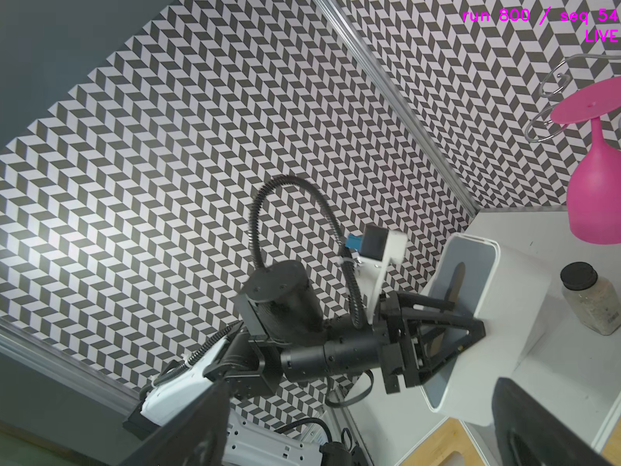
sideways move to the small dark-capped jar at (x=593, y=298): Right by 34.7 cm
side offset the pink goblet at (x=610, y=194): Right by 30.6 cm
